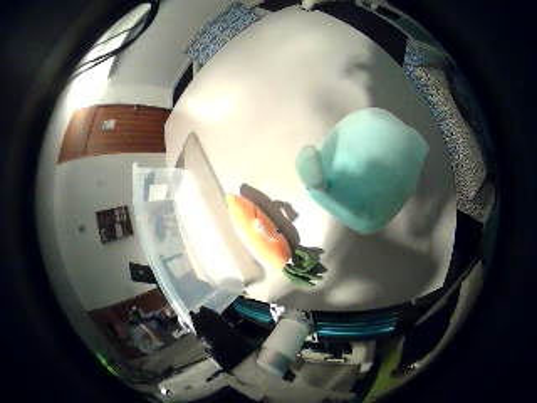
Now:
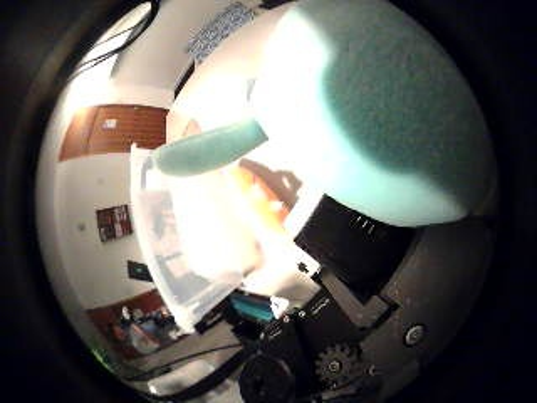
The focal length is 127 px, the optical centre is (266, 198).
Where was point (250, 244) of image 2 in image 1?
[250, 260]
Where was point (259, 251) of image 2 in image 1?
[258, 267]
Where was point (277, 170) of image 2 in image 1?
[276, 200]
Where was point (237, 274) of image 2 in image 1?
[239, 282]
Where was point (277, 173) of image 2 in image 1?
[275, 203]
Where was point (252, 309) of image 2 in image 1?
[252, 312]
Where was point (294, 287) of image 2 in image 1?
[289, 298]
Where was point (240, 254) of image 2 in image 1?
[242, 267]
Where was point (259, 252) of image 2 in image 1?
[258, 268]
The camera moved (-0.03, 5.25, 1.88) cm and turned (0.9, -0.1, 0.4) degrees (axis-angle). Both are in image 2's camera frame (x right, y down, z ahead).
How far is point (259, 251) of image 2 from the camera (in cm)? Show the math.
Same point in image 1: (258, 267)
Lens distortion: too large to triangulate
Depth by eye ≈ 24.6 cm
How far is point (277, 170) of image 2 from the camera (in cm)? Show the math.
Same point in image 1: (276, 200)
Lens distortion: small
With the camera's turn undone = (276, 200) rotated by (-0.9, 0.1, -0.4) degrees = (276, 202)
Shift in y = 202 - 170 = 32 px
Pixels from centre = 202 - 198 = 4 px
Depth = (focal length * move down - pixels from centre * move ahead) / shift = (127 * 5.25 - 4 * 1.88) / 32 = (666.75 - 7.52) / 32 = 659.23 / 32 = 20.6 cm
